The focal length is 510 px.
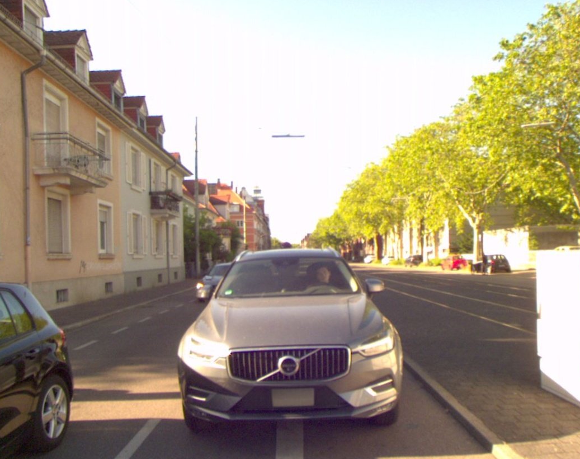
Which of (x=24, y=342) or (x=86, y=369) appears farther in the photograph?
(x=86, y=369)

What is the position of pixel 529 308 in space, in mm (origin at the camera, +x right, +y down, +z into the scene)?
(6282, 2084, 13314)

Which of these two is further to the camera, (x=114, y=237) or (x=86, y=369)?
(x=114, y=237)

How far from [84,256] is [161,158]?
12110 millimetres

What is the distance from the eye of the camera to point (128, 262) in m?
22.8

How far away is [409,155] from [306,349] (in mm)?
48536

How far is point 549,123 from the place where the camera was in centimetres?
2741

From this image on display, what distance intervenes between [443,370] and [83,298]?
14.2m

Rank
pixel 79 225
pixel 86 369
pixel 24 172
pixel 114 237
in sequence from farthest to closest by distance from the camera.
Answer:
pixel 114 237, pixel 79 225, pixel 24 172, pixel 86 369

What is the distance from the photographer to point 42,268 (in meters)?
14.8

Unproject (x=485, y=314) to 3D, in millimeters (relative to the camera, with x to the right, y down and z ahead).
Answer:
(4769, 2097, 12348)

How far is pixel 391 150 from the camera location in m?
61.6

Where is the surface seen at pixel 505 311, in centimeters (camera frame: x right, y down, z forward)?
(554, 213, 1304)

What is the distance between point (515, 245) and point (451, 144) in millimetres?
11030

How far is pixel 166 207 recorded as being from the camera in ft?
88.6

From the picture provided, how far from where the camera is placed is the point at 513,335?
9.19m

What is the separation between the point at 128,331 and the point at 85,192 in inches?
262

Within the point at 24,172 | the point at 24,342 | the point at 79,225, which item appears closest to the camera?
the point at 24,342

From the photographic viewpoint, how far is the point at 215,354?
3972 mm

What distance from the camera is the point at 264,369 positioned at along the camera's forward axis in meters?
3.69

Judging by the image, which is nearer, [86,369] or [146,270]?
[86,369]

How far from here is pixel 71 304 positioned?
54.2ft

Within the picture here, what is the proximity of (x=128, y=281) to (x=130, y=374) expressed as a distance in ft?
51.8
